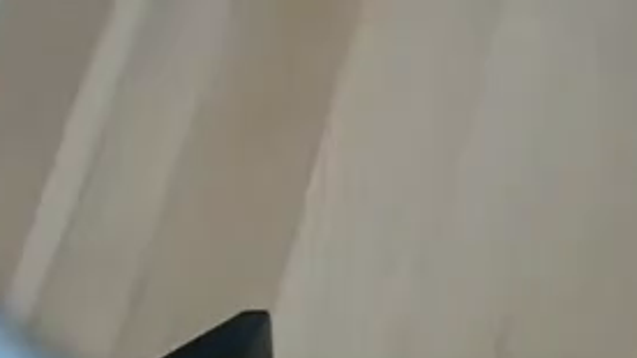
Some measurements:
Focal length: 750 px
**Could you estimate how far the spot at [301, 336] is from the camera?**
It's 24.8 cm away.

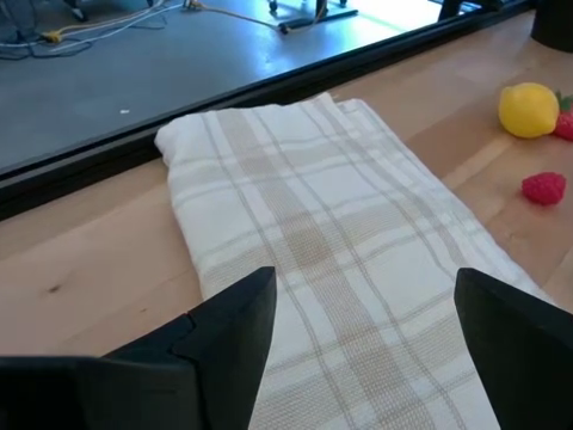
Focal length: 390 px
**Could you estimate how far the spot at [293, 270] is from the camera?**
It's 20.6 cm away.

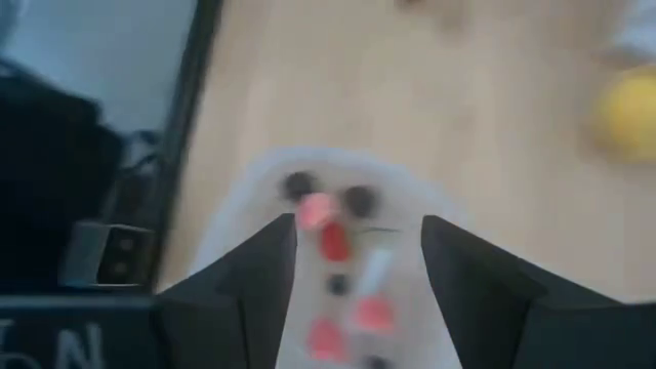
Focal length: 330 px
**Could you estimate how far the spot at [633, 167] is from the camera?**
It's 22.2 cm away.

